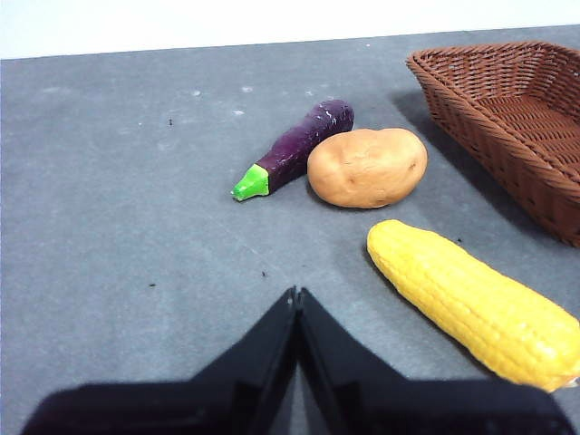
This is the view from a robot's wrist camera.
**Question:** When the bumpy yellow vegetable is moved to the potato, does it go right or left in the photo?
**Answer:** Left

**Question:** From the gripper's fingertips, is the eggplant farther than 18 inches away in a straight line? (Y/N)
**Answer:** N

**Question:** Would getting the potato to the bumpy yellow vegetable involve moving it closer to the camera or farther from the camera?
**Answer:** Closer

